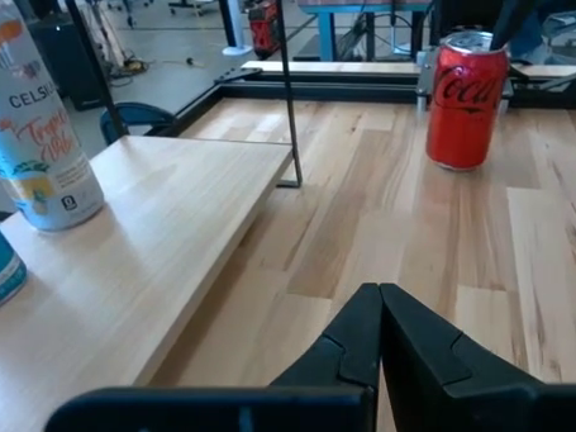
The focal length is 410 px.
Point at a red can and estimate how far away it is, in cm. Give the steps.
Position in the image: (471, 65)
Edges: (455, 169), (478, 32)
Apparent size = sqrt((478 - 455)^2 + (169 - 32)^2) = 139 px
True size ≈ 13.0 cm
Depth = focal length * true size / apparent size = 410 * 13.0 / 139 = 38.3 cm
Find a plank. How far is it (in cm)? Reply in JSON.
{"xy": [82, 333], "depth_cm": 23.2}
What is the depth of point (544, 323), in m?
0.27
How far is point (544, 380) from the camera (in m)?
0.24
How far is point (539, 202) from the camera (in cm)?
38.1
